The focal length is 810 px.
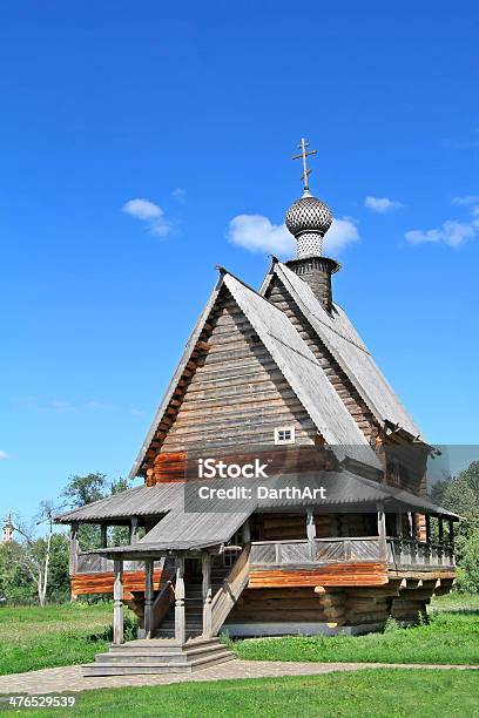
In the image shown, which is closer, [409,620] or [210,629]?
[210,629]

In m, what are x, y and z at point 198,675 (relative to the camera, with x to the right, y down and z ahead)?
(-0.77, 6.02, 15.43)

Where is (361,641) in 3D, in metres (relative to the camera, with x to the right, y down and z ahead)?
(2.87, 6.66, 19.12)

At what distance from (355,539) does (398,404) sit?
1444 centimetres

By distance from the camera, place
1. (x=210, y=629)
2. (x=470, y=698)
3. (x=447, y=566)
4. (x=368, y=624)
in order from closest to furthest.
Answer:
1. (x=470, y=698)
2. (x=210, y=629)
3. (x=368, y=624)
4. (x=447, y=566)

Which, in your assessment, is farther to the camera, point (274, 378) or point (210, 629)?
point (274, 378)

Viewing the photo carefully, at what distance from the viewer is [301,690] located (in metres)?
12.6

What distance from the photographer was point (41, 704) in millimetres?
12430

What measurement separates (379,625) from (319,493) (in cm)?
514

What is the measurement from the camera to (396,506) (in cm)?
2064

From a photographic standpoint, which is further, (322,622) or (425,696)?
(322,622)

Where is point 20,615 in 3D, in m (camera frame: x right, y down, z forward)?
(-11.29, 13.22, 41.78)

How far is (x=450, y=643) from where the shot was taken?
736 inches

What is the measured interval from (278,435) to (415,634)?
627 cm

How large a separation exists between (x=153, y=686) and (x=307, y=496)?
763cm

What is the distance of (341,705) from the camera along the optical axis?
1123cm

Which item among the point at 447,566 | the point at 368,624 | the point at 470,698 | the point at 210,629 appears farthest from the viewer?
the point at 447,566

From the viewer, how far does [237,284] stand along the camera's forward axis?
24.4 meters

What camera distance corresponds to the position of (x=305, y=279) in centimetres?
3300

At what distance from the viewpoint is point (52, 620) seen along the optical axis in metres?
38.5

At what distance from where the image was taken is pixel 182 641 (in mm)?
16859

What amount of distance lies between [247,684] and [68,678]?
4303 millimetres

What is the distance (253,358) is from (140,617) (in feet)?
26.3
